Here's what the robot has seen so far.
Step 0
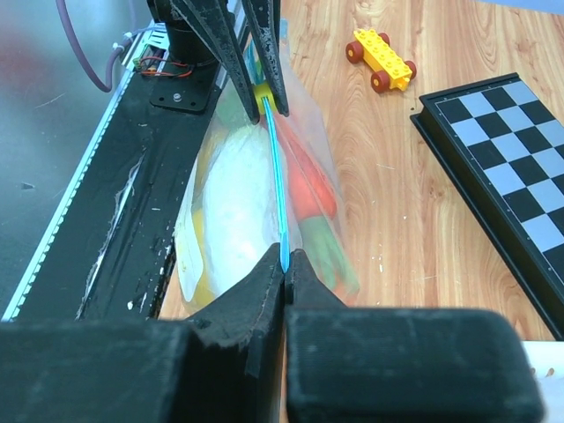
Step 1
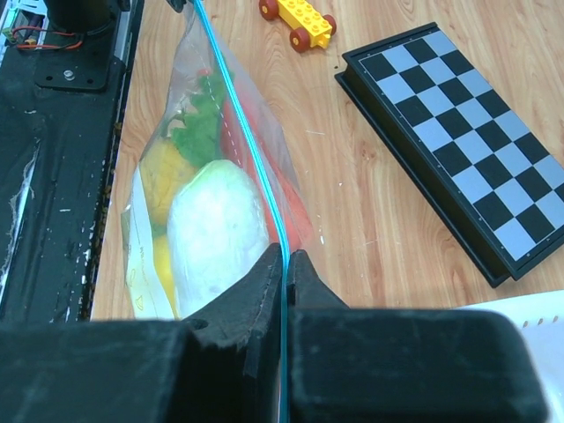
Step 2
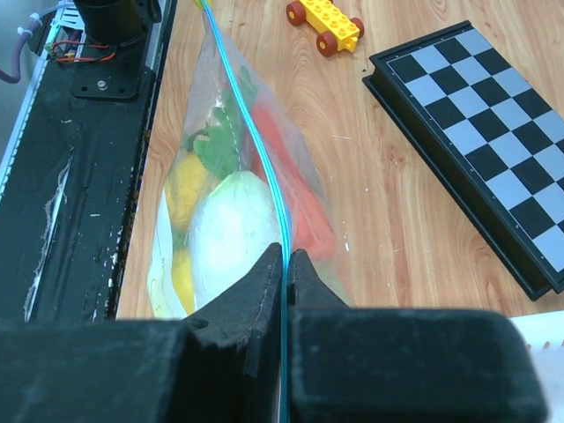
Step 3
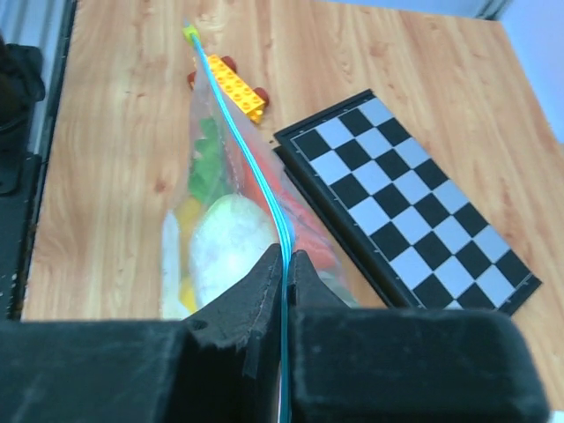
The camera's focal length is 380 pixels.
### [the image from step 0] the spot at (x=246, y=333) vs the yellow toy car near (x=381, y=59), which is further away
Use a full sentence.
Checking the spot at (x=246, y=333) against the yellow toy car near (x=381, y=59), the farther from the camera turns out to be the yellow toy car near (x=381, y=59).

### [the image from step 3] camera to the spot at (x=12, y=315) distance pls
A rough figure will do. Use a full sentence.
From where the picture was taken, the spot at (x=12, y=315) is about 357mm away.

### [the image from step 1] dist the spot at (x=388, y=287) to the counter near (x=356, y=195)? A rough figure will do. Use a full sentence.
Measured point to point, the spot at (x=388, y=287) and the counter near (x=356, y=195) are 106mm apart.

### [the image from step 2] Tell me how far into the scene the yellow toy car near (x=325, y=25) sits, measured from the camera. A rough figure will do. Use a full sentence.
Along the camera's viewing axis, the yellow toy car near (x=325, y=25) is 465mm out.

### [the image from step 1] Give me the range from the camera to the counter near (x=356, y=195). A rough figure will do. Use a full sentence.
The camera sees the counter near (x=356, y=195) at a depth of 418mm.

